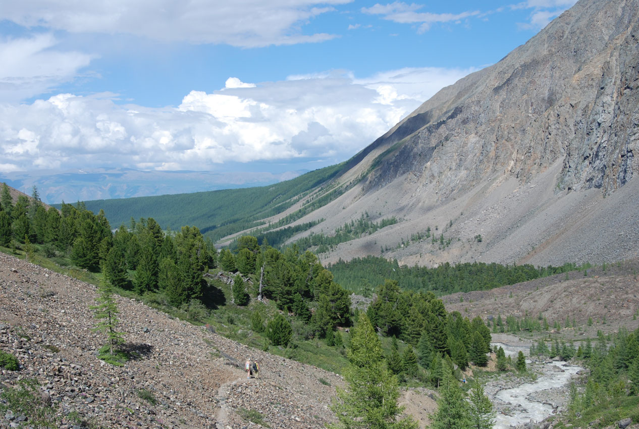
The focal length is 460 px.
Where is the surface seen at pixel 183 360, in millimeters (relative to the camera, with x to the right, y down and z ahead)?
(-8636, 9245, 29328)

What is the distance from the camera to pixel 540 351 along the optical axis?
74875mm

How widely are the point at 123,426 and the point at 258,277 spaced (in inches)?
1853

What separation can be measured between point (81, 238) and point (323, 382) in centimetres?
3325

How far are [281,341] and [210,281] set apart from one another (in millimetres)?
20532

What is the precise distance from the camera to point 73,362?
880 inches

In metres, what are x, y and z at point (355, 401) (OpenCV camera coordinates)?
(1.81, 9.39, 23.12)

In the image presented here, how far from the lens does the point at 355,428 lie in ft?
75.6

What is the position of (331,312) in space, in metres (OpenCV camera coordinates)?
(1.54, 12.78, 60.12)

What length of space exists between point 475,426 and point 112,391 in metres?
21.6

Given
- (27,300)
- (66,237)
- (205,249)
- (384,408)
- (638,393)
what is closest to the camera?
(384,408)

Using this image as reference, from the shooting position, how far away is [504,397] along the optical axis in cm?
5566

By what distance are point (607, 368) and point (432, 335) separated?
21022 millimetres

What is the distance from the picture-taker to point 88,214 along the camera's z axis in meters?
75.1

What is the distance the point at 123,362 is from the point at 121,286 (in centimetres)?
2721

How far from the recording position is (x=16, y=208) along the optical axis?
69188 millimetres

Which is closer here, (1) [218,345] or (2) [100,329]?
(2) [100,329]

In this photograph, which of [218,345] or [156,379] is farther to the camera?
[218,345]

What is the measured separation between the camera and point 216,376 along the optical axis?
94.4ft

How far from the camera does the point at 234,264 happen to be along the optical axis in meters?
70.6

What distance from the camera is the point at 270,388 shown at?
97.2 feet

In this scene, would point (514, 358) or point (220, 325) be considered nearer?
point (220, 325)

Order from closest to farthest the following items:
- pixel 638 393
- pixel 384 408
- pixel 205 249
pixel 384 408
pixel 638 393
pixel 205 249
